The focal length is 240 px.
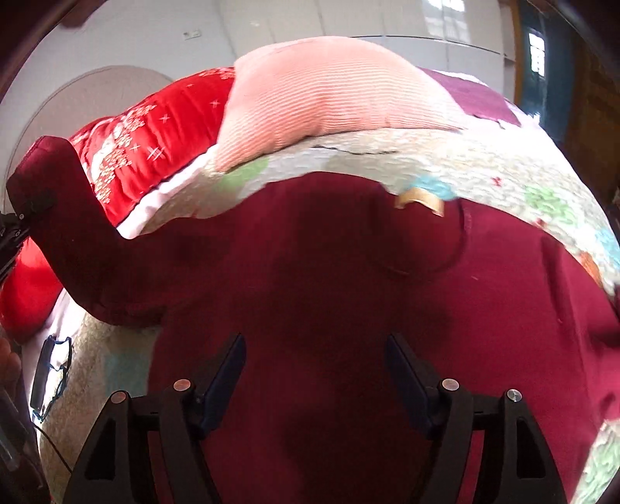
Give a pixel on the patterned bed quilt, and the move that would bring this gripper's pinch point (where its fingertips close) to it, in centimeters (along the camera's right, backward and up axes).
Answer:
(484,171), offset (21.5, -9.0, 16.7)

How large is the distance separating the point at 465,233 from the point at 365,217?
0.290ft

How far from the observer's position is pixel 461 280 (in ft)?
0.48

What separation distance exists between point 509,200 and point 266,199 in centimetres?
26.0

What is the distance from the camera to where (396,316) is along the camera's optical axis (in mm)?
145

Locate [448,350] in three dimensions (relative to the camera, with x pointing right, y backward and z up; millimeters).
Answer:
(83, -123, -45)

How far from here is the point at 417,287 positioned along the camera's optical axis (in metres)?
0.15

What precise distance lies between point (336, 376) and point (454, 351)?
2.89 inches

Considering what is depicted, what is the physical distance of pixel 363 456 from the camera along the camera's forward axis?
0.10 metres

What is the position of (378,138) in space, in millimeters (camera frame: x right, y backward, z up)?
(97, -295, 198)

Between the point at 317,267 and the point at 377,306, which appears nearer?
the point at 377,306

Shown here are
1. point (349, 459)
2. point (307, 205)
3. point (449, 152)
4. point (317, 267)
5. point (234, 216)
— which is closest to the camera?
point (349, 459)

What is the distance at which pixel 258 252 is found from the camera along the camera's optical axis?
0.19m

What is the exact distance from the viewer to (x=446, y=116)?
0.26 m

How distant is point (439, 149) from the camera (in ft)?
0.84

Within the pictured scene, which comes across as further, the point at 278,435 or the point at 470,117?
the point at 470,117

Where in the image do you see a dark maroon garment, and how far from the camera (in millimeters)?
(349,279), 166 millimeters

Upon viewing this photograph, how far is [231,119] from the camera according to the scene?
0.918 ft

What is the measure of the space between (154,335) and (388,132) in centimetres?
40.1
